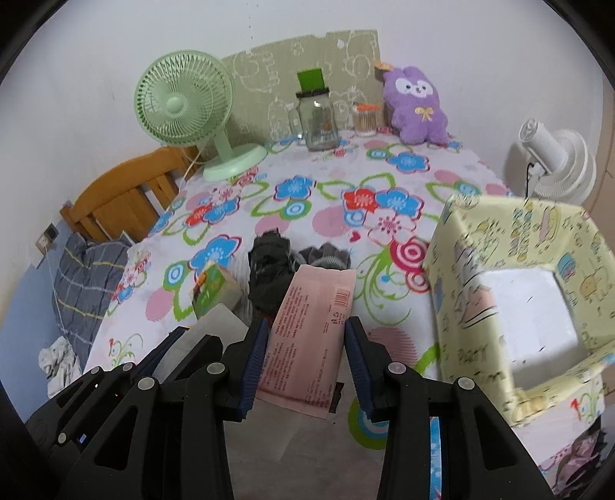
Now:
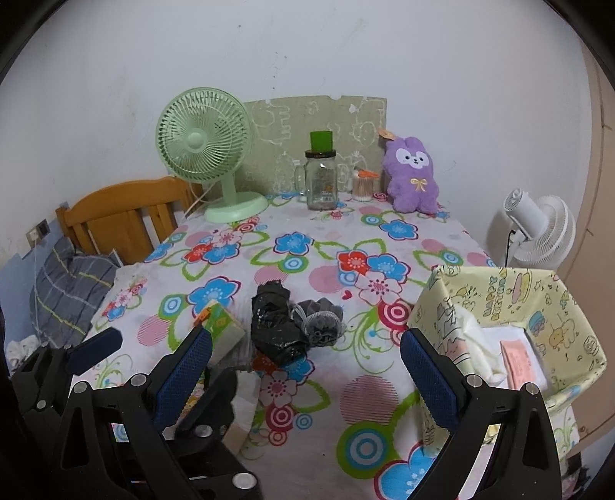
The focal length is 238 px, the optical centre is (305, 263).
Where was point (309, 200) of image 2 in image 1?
[309, 142]
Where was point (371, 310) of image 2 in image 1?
[382, 252]
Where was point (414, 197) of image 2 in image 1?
[422, 128]
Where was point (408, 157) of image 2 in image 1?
[408, 86]
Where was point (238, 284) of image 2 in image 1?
[239, 239]
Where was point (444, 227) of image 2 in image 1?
[458, 157]
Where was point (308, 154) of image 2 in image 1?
[298, 95]
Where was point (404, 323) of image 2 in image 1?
[420, 265]
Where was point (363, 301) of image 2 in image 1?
[373, 242]
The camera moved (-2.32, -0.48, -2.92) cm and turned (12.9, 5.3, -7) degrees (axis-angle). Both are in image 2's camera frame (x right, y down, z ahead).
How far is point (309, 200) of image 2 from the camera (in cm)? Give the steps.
Same point in image 1: (309, 142)
Lens distortion: too large to triangulate
Estimated depth ≈ 54.2 cm
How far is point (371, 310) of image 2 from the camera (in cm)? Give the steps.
Same point in image 1: (382, 252)
Lens distortion: small
Without the rotation = (382, 252) rotated by (-12.9, -5.3, 7) degrees = (357, 314)
Disparity in x = 357 - 371 = -14 px
Pixels from centre = 357 - 305 = 52 px
Depth = (focal length · move right - pixels from centre · move ahead) / disparity = (238 · (-2.32) - 52 · (-2.92)) / (-14) = (-552.16 - (-151.84)) / (-14) = -400.32 / (-14) = 28.6 cm
